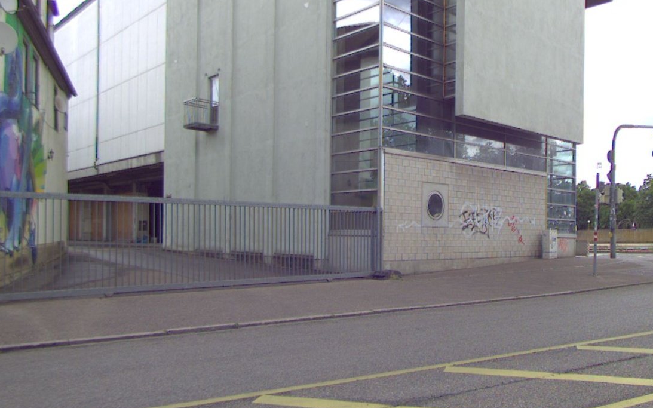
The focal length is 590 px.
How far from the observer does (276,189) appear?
21301mm

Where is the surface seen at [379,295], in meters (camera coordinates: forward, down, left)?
(12.27, 1.86, -1.14)

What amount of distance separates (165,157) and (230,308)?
19075 millimetres

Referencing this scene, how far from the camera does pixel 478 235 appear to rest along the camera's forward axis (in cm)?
2070

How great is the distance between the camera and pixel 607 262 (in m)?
18.7

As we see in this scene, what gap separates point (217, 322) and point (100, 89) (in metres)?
33.9

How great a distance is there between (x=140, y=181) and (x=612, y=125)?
29.8m

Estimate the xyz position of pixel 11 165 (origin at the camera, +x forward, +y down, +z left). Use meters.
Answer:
(15.46, -0.90, 7.76)

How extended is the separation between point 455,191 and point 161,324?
13.0m

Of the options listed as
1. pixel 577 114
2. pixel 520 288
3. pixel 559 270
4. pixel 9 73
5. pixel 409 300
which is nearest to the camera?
pixel 409 300

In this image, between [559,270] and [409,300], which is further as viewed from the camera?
[559,270]

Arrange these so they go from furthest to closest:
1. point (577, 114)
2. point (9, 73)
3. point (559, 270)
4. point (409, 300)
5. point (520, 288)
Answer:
point (577, 114) > point (559, 270) > point (9, 73) > point (520, 288) > point (409, 300)

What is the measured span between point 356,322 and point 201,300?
11.6 feet

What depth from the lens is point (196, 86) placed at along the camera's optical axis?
26391 millimetres

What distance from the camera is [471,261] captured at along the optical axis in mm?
19861

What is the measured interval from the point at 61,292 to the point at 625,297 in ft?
36.8

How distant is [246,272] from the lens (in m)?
17.1

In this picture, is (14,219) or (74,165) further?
(74,165)

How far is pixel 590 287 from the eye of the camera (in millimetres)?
13340

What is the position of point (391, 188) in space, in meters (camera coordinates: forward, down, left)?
(17.89, -0.45, -2.02)

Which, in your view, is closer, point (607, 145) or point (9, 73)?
point (9, 73)

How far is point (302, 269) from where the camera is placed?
1795 centimetres

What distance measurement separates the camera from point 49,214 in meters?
21.7
